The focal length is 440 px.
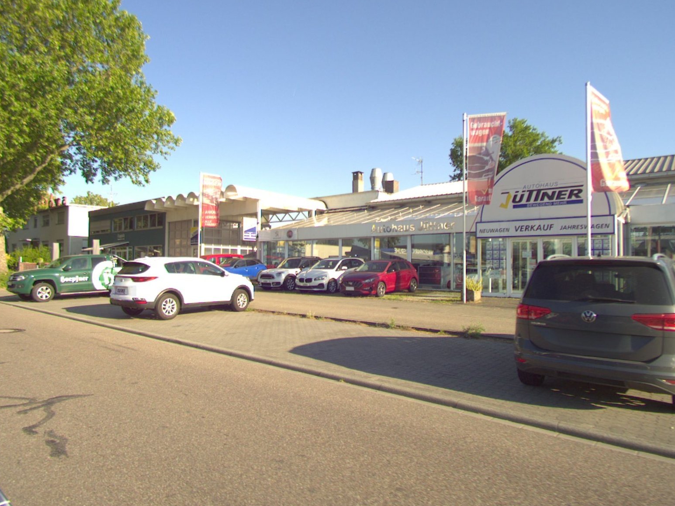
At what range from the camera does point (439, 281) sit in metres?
24.2

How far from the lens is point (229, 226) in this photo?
133 ft

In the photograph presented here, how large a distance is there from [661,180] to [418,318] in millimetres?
16039

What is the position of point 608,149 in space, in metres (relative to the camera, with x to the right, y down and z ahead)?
(7.70, -2.86, 12.91)

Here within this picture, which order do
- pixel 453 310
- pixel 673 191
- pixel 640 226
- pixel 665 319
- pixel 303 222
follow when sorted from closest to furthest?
1. pixel 665 319
2. pixel 453 310
3. pixel 640 226
4. pixel 673 191
5. pixel 303 222

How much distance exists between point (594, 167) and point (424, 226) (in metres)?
8.52

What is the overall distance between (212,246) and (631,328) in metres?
37.4

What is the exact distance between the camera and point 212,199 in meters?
24.6

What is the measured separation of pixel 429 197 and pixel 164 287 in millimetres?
20124

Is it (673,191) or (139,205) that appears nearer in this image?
(673,191)

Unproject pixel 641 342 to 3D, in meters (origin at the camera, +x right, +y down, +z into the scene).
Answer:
(2.97, 0.85, 4.47)

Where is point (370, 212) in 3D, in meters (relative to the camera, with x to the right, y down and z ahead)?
(2.26, -2.72, 30.36)

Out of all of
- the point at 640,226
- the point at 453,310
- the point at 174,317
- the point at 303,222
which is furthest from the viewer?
the point at 303,222

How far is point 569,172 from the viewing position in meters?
14.9

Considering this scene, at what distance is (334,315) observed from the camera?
42.0ft

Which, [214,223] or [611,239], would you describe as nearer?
[611,239]

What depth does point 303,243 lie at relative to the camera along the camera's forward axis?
25726 millimetres

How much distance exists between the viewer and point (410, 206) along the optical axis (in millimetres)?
28745

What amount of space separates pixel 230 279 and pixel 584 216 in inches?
455

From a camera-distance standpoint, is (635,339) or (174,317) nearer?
(635,339)

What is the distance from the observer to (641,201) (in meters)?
17.2

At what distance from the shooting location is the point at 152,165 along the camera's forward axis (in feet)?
80.2

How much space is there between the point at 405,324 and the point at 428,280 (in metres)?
13.7
